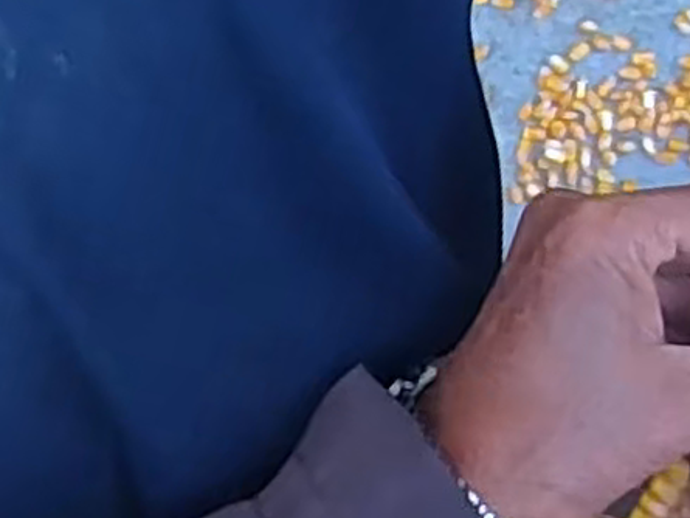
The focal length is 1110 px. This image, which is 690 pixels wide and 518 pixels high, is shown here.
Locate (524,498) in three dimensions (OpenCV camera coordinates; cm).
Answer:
(4.3, 5.7, 26.5)

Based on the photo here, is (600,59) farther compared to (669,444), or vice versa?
(600,59)

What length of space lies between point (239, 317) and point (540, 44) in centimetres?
38.4

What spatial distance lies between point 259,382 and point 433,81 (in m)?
0.098

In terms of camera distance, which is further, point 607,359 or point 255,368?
point 255,368

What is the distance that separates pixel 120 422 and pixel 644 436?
0.127m

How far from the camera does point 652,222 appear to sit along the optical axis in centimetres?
26.7

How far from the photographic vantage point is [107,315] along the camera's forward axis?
279 mm

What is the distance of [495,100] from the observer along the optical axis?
633 mm

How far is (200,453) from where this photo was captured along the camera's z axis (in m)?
0.289

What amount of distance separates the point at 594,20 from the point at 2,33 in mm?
406

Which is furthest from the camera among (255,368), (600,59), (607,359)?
(600,59)

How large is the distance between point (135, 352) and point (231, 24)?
82 millimetres

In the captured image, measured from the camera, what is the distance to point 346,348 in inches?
11.87

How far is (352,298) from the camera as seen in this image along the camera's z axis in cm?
29.9

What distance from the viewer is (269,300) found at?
11.42 inches

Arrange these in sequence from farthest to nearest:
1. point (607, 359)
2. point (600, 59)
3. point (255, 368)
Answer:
point (600, 59) > point (255, 368) > point (607, 359)

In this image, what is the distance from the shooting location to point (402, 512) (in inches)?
10.55

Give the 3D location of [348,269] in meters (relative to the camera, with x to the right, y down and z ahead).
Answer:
(0.001, 0.003, 0.297)

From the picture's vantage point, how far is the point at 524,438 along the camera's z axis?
26.5cm

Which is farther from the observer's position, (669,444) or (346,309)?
(346,309)

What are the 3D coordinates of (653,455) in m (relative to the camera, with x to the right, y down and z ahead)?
(0.075, 0.048, 0.268)

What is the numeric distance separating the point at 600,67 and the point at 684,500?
34.6cm
